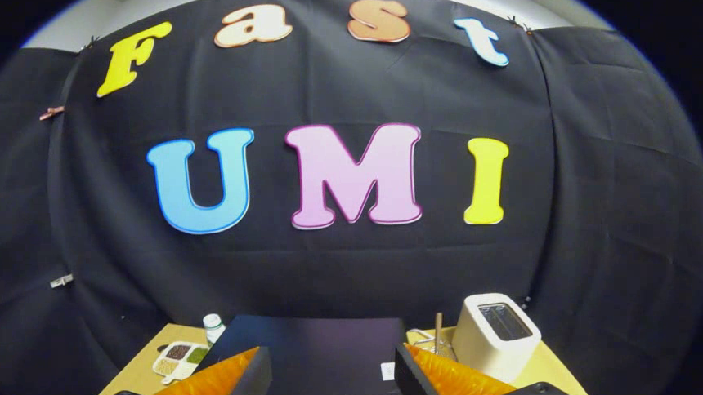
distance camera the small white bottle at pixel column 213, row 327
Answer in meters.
About 0.463m

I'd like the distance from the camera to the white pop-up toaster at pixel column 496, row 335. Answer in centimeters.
About 37.8cm

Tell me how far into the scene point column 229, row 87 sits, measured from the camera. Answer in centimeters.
About 61.8cm

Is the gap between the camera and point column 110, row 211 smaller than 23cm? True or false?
False

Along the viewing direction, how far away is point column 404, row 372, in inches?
About 4.3in

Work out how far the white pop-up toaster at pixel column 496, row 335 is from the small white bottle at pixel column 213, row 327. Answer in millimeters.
About 588mm

